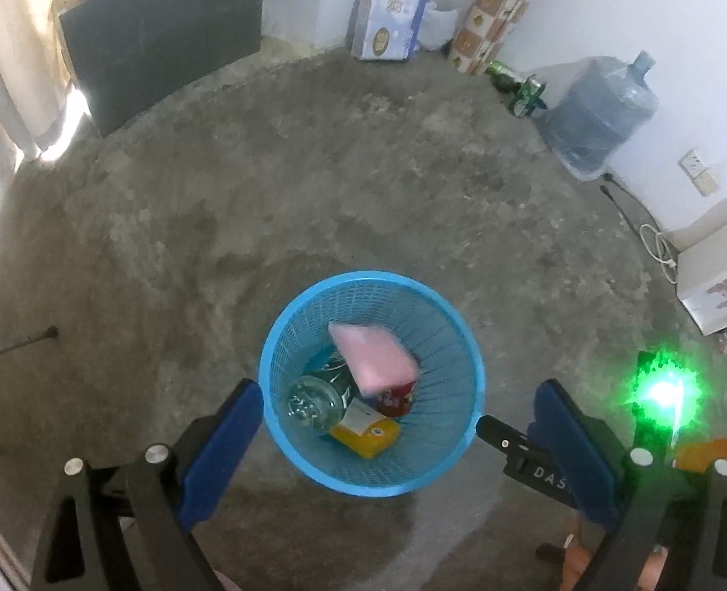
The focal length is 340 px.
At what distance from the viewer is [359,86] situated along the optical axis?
80.5 cm

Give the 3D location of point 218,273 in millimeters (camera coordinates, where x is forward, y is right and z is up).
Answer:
(557, -253, 37)

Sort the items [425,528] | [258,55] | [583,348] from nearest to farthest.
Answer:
[425,528] → [583,348] → [258,55]

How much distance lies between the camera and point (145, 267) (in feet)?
1.737

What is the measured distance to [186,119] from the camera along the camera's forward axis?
66.5 cm

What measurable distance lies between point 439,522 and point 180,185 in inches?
31.54

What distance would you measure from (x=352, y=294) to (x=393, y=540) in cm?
41.7

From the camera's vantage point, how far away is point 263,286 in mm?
565

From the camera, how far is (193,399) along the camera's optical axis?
0.480 m

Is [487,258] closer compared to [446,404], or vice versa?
[446,404]

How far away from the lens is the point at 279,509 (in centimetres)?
45.1

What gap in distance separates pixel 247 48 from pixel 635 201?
1.416 metres

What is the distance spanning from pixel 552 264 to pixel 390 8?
82.4cm

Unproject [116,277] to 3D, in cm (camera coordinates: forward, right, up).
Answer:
(51.0, -46.0, 3.1)

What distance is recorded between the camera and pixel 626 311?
721 millimetres

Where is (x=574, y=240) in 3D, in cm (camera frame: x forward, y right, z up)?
(76.2, 54.9, 14.5)

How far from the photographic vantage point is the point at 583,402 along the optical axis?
60.4 centimetres

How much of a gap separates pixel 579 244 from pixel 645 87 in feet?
1.771

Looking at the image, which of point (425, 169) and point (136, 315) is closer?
point (136, 315)

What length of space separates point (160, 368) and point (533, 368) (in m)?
0.684

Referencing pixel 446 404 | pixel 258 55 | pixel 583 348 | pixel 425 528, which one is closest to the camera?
pixel 446 404

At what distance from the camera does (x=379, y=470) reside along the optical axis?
0.357 metres

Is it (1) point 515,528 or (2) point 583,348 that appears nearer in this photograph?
(1) point 515,528
